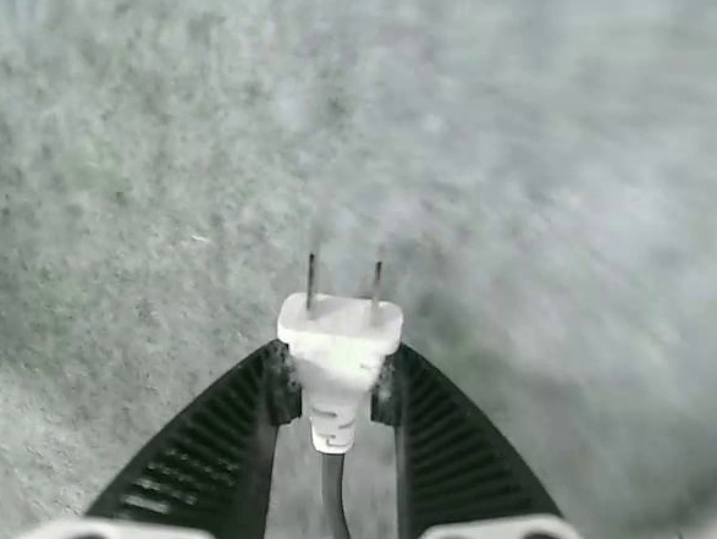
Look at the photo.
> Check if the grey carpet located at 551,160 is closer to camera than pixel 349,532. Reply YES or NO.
YES.
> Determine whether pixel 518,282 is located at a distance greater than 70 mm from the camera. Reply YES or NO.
YES.
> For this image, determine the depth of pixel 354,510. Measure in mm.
184 mm.
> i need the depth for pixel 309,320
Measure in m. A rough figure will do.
0.12 m.
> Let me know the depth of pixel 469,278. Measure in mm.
135 mm.
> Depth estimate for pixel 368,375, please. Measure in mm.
126 mm.
